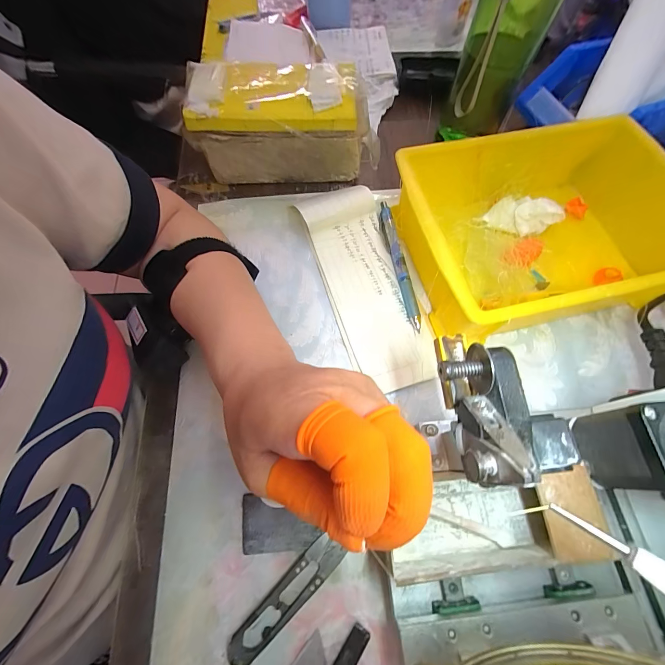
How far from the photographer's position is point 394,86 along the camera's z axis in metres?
0.427

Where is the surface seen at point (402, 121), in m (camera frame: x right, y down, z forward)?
(0.091, -0.277, 0.418)

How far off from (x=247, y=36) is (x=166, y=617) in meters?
0.705

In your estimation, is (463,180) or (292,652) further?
(463,180)

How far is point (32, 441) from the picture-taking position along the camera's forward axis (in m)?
0.162

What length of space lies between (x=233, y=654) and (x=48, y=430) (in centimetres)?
17.2

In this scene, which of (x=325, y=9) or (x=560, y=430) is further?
(x=325, y=9)

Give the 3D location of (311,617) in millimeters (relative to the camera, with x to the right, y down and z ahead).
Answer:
(-14, 189, 211)

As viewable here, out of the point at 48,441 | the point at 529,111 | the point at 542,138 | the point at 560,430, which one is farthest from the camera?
the point at 529,111

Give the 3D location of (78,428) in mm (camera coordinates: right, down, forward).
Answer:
(-146, 55, 183)

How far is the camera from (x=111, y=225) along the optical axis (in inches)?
7.89

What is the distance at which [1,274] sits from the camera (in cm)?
15.0

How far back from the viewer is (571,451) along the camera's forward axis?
0.449 feet

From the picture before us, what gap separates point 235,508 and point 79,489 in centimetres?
9.8

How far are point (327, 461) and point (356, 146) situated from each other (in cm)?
32.4

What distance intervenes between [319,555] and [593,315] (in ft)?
1.045

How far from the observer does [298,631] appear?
208 millimetres

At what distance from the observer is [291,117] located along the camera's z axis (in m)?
0.287

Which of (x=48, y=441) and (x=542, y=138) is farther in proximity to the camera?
(x=542, y=138)

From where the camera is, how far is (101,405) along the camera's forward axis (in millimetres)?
198

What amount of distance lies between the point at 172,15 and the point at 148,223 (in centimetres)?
68.0

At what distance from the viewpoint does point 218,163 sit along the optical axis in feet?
1.113

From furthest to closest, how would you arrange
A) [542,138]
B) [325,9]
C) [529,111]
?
1. [325,9]
2. [529,111]
3. [542,138]
